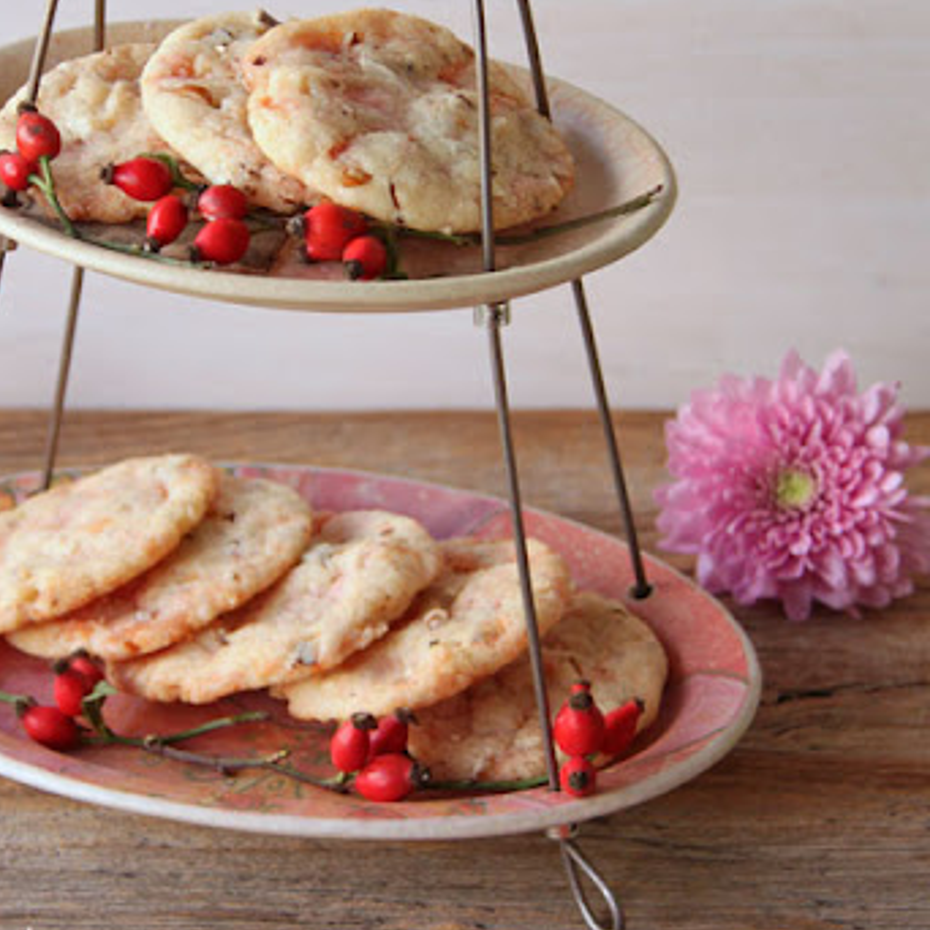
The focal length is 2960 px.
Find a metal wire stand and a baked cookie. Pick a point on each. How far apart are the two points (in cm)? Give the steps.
Metal wire stand: pixel (496, 314), depth ≈ 67.0 cm
Baked cookie: pixel (300, 613), depth ≈ 72.5 cm
Difference across the image ≈ 8.4 cm
Depth difference = 72.5 − 67.0 = 5.5 cm
Total distance = √(difference across the image² + depth difference²) = √(8.4² + 5.5²) = 10.0 cm
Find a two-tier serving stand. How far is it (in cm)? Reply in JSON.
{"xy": [509, 273], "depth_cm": 65.5}
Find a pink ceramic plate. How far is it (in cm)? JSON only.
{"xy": [267, 792], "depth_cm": 70.2}
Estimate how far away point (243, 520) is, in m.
0.755
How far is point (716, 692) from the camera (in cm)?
73.3
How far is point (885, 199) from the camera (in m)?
0.943
